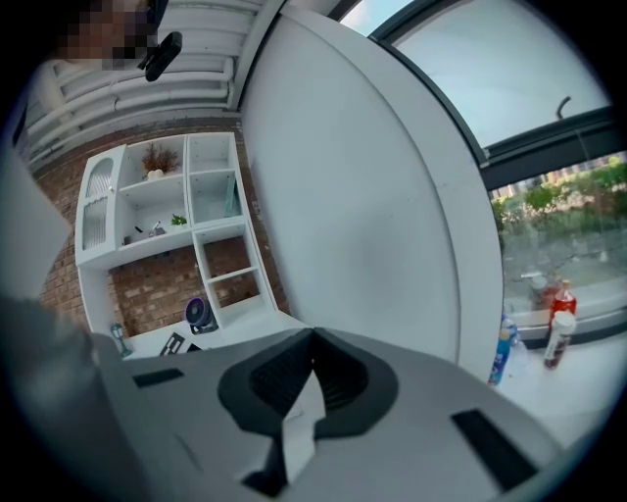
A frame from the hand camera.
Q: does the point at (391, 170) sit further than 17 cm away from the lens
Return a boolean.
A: true
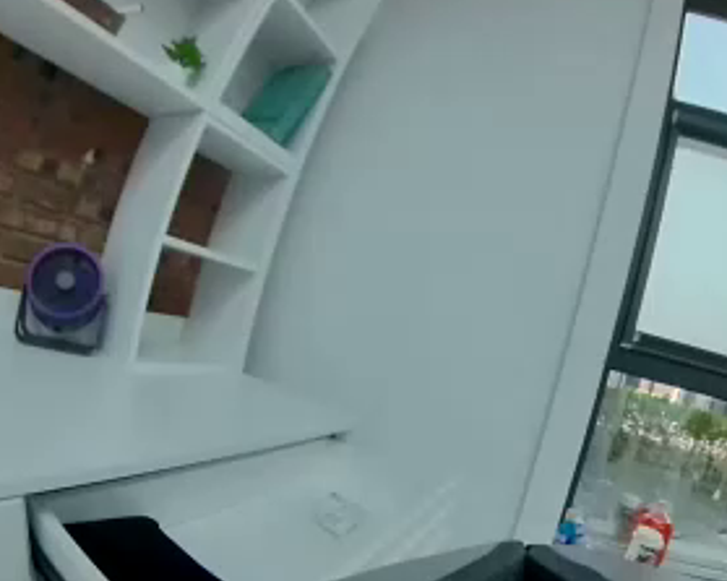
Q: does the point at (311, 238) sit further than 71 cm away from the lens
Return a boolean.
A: true
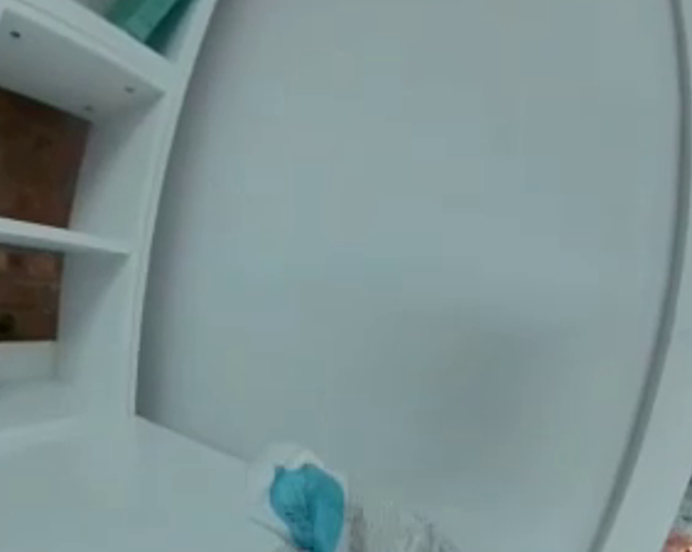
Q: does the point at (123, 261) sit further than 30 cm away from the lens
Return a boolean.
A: true
